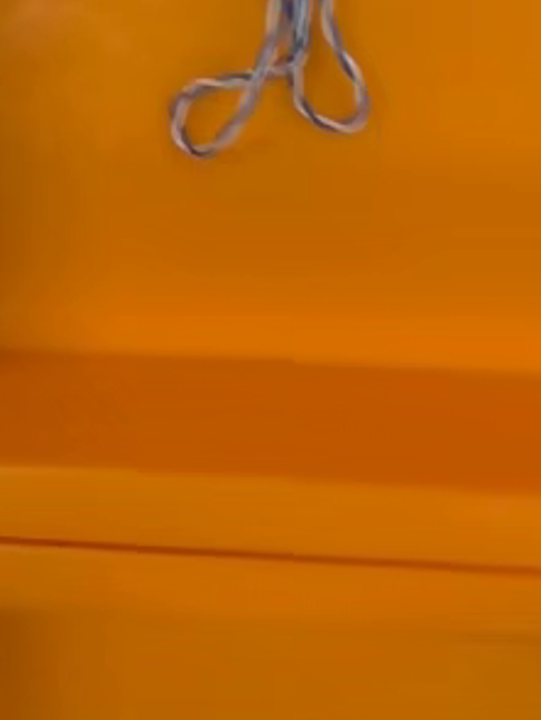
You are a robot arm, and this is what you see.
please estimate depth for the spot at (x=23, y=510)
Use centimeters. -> roughly 18.0 cm
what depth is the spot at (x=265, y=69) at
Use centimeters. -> roughly 21.7 cm
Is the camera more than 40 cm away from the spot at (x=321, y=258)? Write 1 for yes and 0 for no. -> 0
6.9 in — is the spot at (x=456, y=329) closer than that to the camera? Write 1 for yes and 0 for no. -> 0
